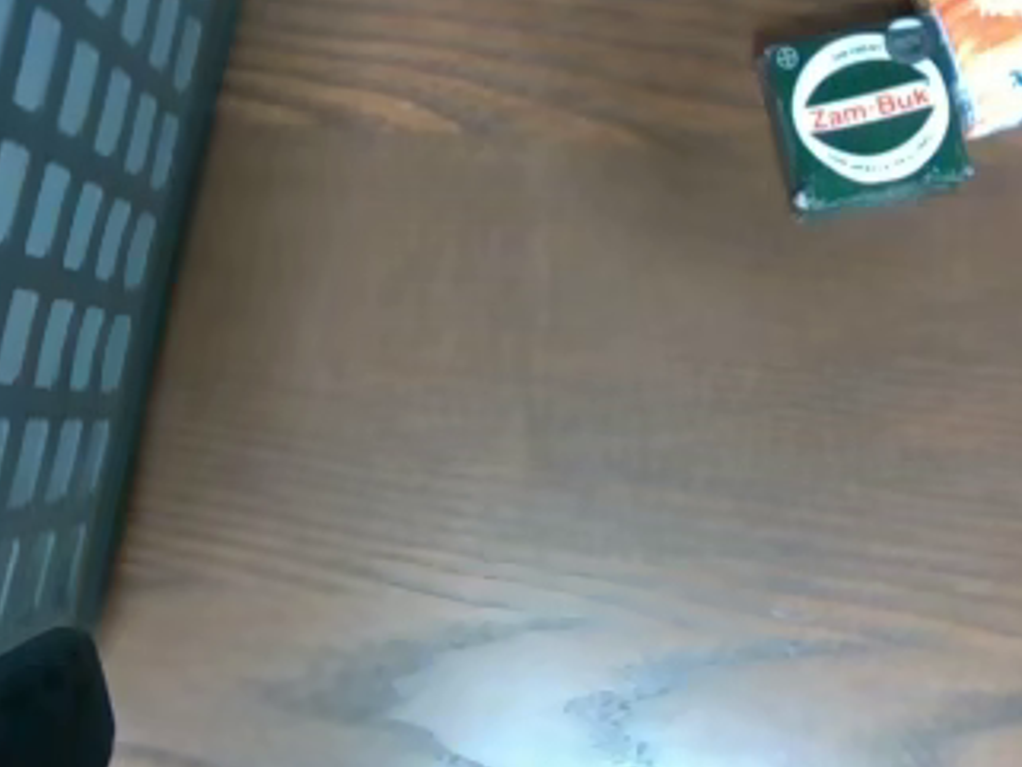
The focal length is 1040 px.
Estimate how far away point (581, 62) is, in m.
0.41
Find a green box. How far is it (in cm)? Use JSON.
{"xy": [858, 84], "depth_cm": 37.3}
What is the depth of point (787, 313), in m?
0.39
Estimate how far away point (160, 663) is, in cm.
38.9
